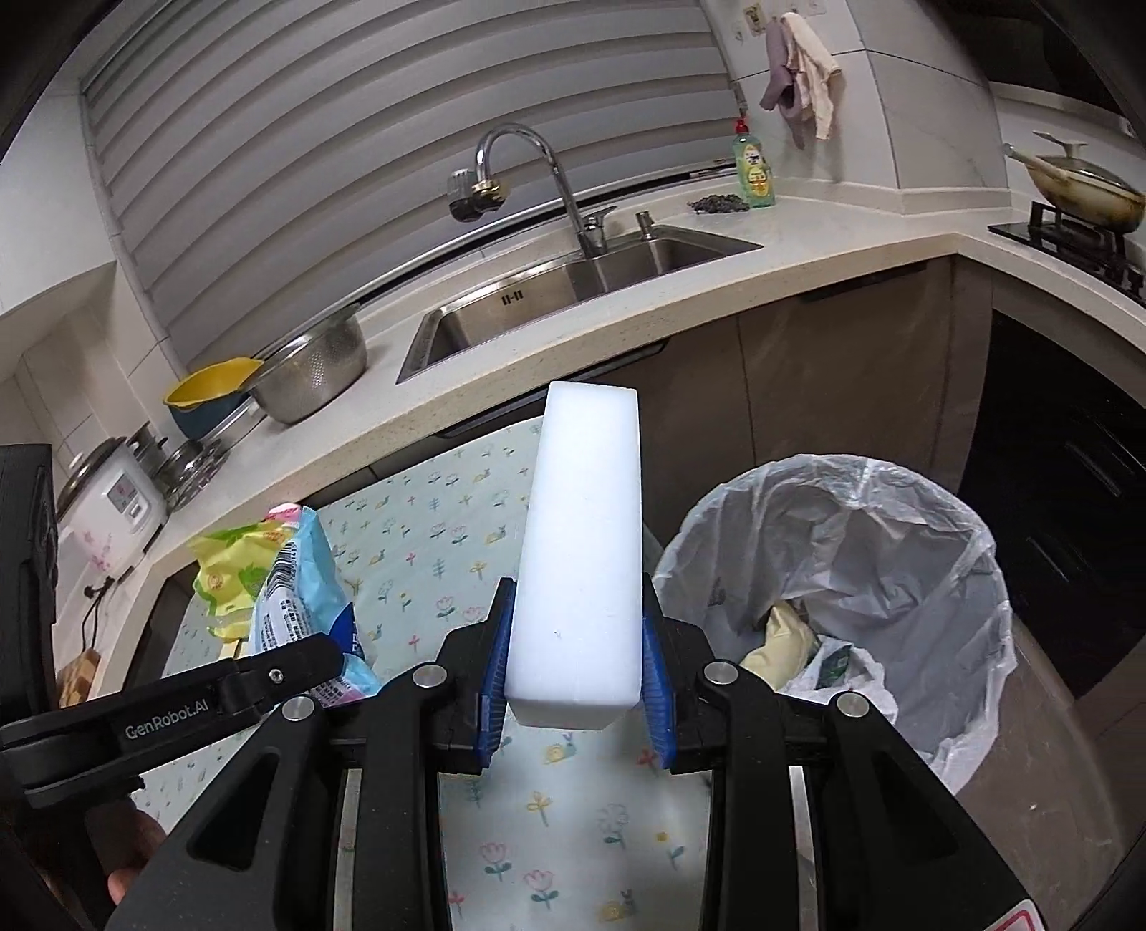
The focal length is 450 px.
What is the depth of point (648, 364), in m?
0.525
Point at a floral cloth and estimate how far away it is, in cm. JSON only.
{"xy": [574, 832], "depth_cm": 17.2}
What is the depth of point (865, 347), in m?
0.574
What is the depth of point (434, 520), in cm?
41.6
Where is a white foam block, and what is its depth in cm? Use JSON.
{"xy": [574, 638], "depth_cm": 9.8}
